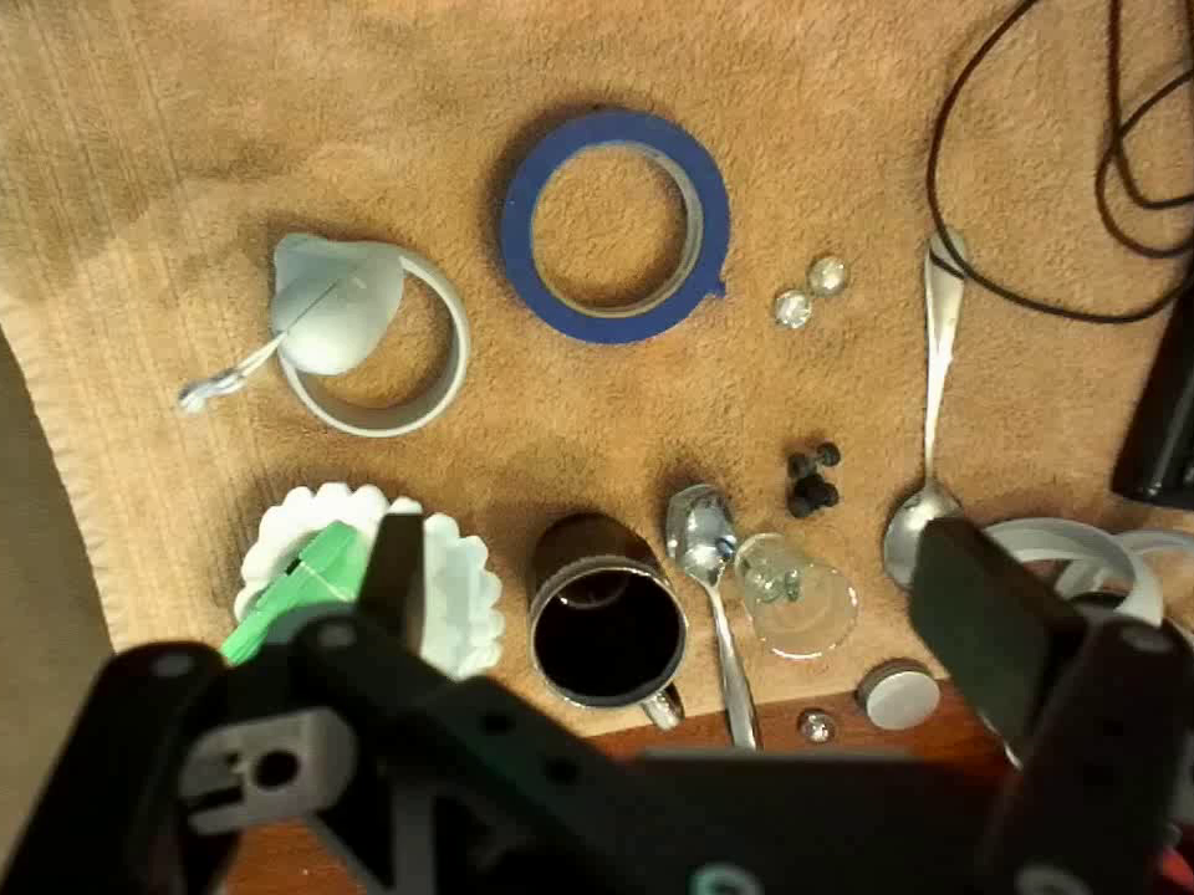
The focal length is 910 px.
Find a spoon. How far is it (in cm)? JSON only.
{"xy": [699, 536], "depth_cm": 46.9}
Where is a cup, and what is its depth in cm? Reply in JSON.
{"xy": [605, 604], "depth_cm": 49.6}
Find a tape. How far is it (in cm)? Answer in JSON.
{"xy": [627, 128], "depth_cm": 41.1}
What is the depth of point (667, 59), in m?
0.43
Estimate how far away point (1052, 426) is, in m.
0.48
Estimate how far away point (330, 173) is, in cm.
43.4
